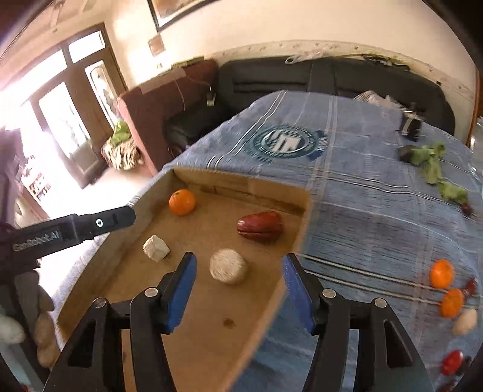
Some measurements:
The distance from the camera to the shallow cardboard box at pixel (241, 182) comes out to 21.3 cm.
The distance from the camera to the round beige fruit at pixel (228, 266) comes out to 15.3 cm.
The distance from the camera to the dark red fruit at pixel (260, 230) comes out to 17.4 cm.
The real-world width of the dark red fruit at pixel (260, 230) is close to 2.8 cm.
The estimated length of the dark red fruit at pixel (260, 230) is 4.7 cm.
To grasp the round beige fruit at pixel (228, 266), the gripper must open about 3.4 cm.
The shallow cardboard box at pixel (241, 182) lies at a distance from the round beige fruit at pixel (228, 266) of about 10.0 cm.
